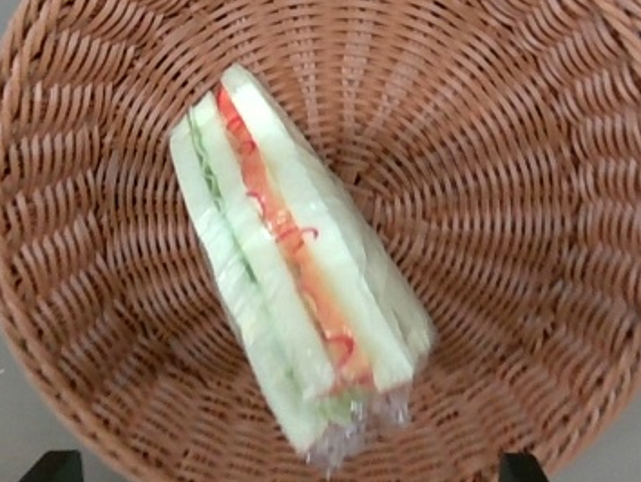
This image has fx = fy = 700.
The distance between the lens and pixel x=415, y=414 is 343 mm.
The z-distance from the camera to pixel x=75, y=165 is 312 mm.
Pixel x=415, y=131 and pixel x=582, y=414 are 142 mm apart.
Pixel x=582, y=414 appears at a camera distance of 297 mm.
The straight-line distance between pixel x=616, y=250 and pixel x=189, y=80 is 200 mm.
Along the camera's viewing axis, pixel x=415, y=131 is 307 mm out.
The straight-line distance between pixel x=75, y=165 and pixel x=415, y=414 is 196 mm.
